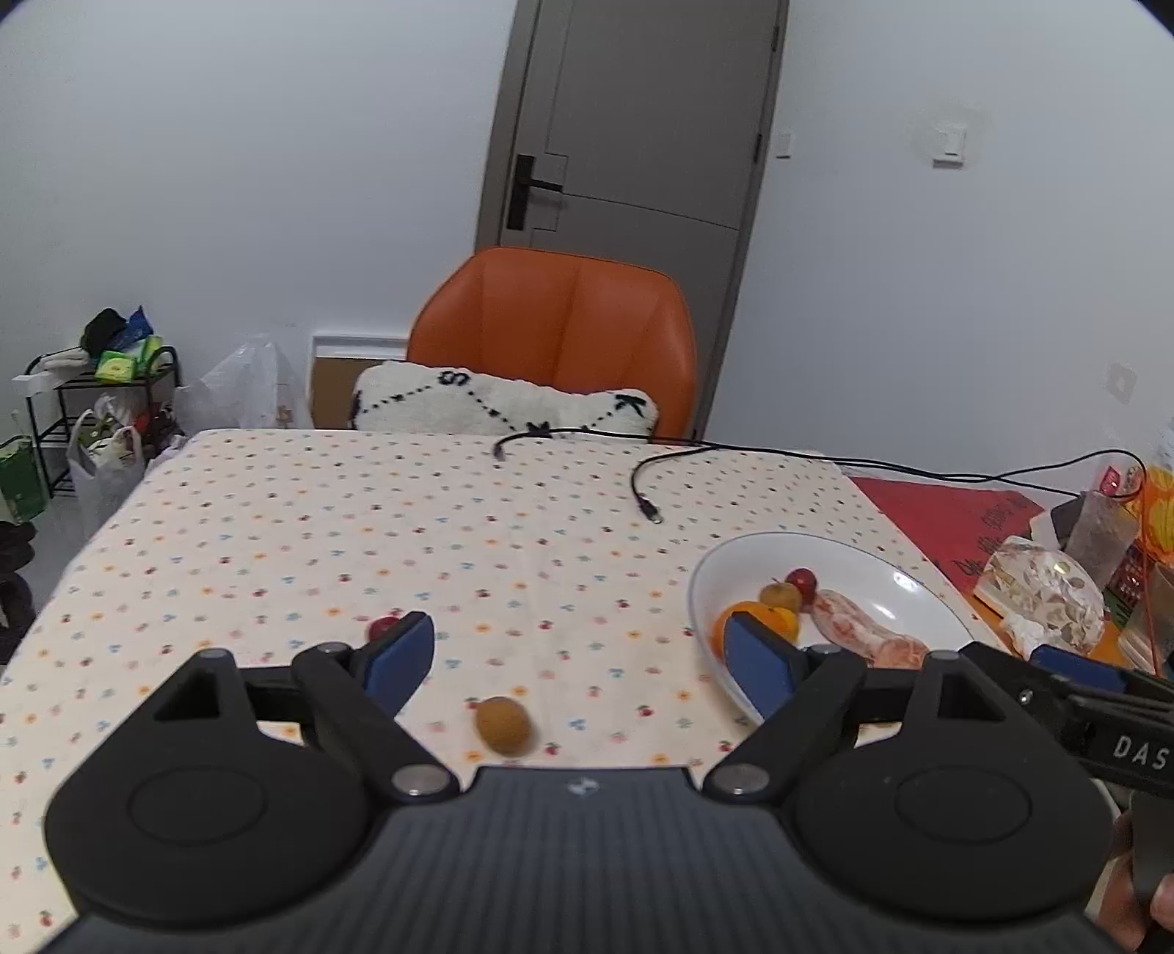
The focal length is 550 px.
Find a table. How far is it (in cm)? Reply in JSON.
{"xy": [294, 529], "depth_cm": 34.3}
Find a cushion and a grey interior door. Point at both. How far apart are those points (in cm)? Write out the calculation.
Cushion: at (500, 401), depth ≈ 79.6 cm
Grey interior door: at (632, 125), depth ≈ 138.1 cm
Offset in the image plane ≈ 100.7 cm
Depth offset = 138.1 - 79.6 = 58.5 cm
Total distance = sqrt(offset in the image plane^2 + depth offset^2) = sqrt(100.7^2 + 58.5^2) = 116.5 cm
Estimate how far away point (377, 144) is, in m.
1.270
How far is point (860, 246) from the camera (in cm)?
112.3
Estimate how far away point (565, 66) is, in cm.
124.9
